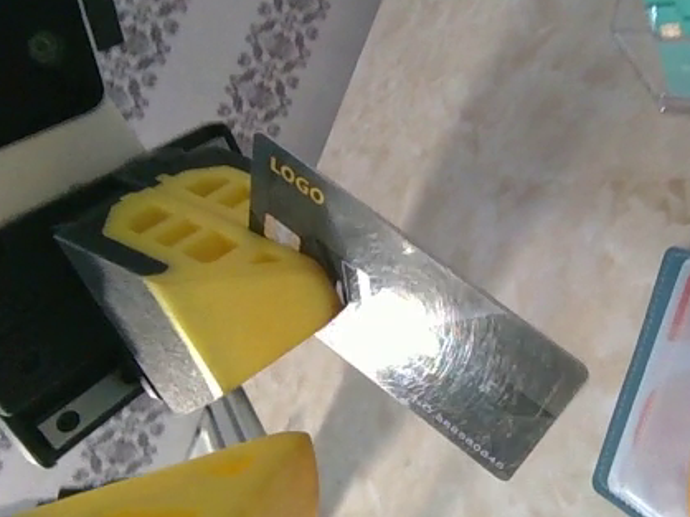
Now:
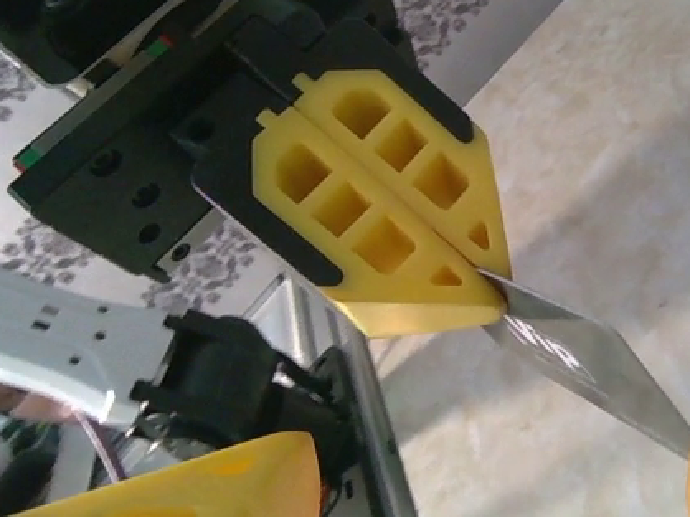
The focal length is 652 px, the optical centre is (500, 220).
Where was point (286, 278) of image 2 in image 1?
[202, 431]
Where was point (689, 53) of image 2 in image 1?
[448, 73]
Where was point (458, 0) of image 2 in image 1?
[262, 109]
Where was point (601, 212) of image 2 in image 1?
[419, 240]
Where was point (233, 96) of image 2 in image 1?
moved
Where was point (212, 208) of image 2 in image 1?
moved
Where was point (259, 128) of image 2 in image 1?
moved
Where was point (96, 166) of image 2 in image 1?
moved
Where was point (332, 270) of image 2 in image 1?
moved
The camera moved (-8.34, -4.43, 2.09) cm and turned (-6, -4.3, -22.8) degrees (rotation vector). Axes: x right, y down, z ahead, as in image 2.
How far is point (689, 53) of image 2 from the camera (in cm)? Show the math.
Same point in image 1: (448, 73)
Lens distortion: small
Corrected for the turn = (448, 73) rotated by (6, 4.3, 22.8) degrees = (572, 2)
Shift in x = 572 - 689 = -117 px
Pixels from centre = 572 - 500 = 72 px
Depth = (focal length * move right - pixels from centre * move ahead) / shift = (652 * (-8.34) - 72 * 2.09) / (-117) = (-5437.68 - 150.48) / (-117) = -5588.16 / (-117) = 47.8 cm
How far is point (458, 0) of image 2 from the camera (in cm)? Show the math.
Same point in image 1: (262, 109)
Lens distortion: small
Corrected for the turn = (262, 109) rotated by (6, 4.3, 22.8) degrees = (384, -34)
Shift in x = 384 - 458 = -74 px
Pixels from centre = 384 - 500 = -116 px
Depth = (focal length * move right - pixels from centre * move ahead) / shift = (652 * (-8.34) - (-116) * 2.09) / (-74) = (-5437.68 - (-242.44)) / (-74) = -5195.24 / (-74) = 70.2 cm
